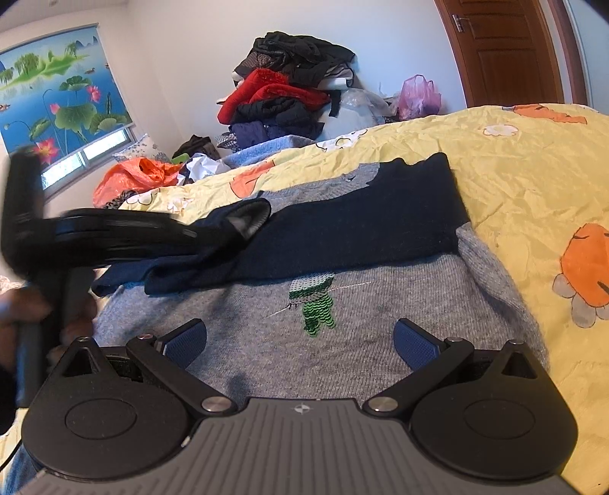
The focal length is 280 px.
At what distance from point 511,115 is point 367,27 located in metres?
1.804

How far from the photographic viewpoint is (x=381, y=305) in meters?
0.156

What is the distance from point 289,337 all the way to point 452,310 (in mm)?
94

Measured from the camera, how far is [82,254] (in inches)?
5.28

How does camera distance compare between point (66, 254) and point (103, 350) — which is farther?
point (66, 254)

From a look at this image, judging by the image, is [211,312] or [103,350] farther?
[211,312]

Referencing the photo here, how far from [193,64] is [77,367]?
2809 mm

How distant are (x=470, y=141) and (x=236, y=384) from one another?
1.264 ft

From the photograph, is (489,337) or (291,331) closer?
(489,337)

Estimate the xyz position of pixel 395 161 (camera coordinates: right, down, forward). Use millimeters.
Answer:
(113, -113, 321)

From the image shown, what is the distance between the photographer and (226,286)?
0.782ft

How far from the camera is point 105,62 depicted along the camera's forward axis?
1.687m

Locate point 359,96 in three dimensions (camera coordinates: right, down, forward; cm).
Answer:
(34.5, -95.5, 150.1)

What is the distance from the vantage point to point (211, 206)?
0.457m

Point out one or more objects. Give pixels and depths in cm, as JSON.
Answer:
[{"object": "pink bag", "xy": [419, 95], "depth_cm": 148.0}, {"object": "orange bag", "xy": [129, 179], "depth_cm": 85.5}, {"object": "brown door", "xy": [502, 50], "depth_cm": 122.5}, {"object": "yellow bedspread", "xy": [533, 183], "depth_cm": 19.1}, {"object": "small grey sweater", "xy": [343, 343], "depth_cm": 14.5}, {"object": "navy sleeve", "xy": [343, 236], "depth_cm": 21.9}]

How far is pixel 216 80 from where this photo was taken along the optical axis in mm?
2096

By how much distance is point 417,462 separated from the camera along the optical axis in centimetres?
3.8

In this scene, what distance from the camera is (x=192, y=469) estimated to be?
0.035 m
